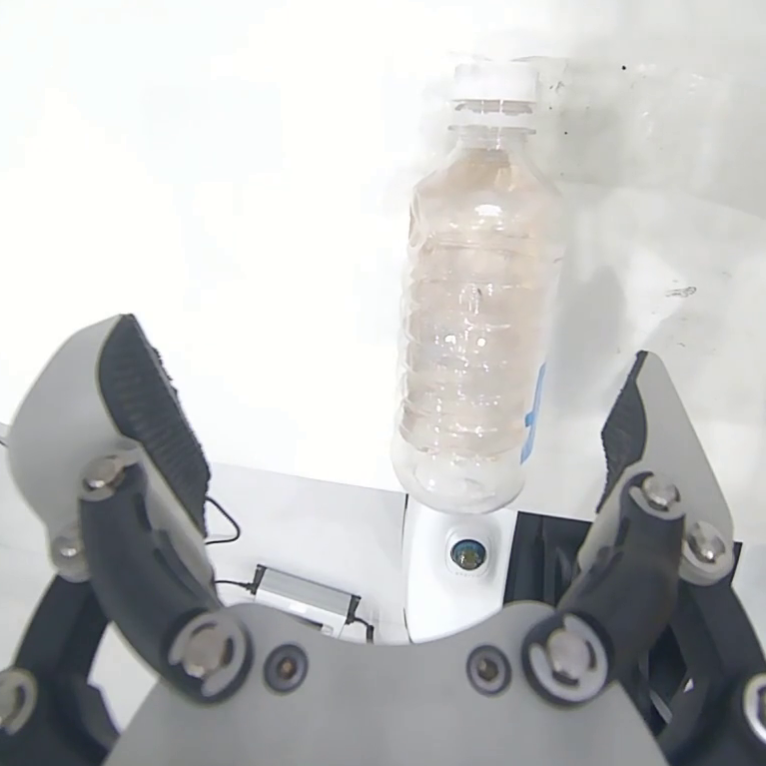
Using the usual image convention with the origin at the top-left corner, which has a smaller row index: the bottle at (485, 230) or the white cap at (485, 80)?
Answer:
the white cap
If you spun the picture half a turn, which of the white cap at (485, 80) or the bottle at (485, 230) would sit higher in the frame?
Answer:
the bottle
